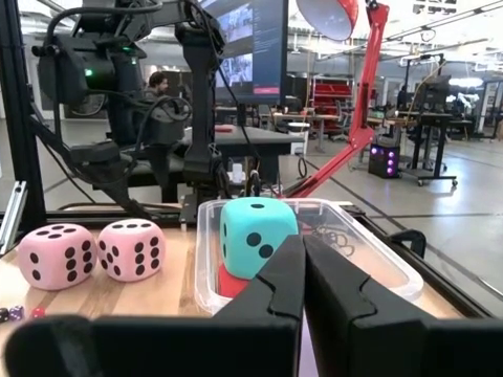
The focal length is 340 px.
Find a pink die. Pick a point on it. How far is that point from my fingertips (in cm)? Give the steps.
Where the fingertips would meet: at (303, 247), depth ≈ 10.9 cm
Pink die: at (58, 246), depth ≈ 48.7 cm
Forward = object depth − fingertip depth = 48.7 − 10.9 = 37.8 cm
Right of the fingertips ≈ -31.5 cm
Down from the fingertips ≈ 6.3 cm
Distance = √(forward² + right² + down²) = √(37.8² + (-31.5)² + 6.3²) = 49.6 cm
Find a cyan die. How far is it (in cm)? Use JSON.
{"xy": [259, 220], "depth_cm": 37.9}
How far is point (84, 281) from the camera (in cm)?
53.3
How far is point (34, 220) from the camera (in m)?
0.698
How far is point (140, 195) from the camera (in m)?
1.016
